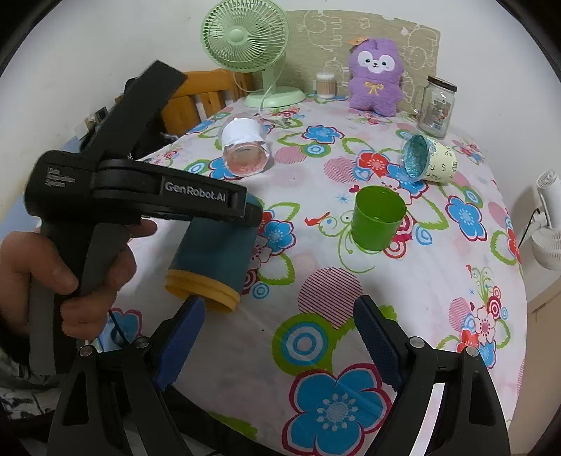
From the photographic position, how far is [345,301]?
0.18 metres

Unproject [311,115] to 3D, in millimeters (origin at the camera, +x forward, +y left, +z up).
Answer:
(424, -74, 280)

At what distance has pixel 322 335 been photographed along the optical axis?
165 millimetres

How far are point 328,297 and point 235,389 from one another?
115 millimetres

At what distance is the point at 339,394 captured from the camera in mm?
133

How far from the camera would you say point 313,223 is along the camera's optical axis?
23.7 centimetres

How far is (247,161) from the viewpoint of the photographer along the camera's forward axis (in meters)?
0.28

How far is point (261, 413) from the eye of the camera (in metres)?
0.13

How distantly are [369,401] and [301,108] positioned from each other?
0.57 m

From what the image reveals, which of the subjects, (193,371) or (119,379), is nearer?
(119,379)

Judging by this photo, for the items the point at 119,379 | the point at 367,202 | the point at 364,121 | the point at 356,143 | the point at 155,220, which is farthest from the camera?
the point at 364,121

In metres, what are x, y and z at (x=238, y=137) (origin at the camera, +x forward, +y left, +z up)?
(0.261, 0.053, 0.136)

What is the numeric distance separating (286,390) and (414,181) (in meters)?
0.31

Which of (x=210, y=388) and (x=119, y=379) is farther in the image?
(x=210, y=388)

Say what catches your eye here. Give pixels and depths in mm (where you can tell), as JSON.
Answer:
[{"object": "green cup", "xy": [377, 218]}, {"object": "white-wrapped cup", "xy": [245, 147], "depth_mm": 265}, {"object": "green fan", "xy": [251, 42]}]

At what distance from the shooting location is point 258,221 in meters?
0.19

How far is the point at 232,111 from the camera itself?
0.50m

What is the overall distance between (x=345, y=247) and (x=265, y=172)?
6.46 inches
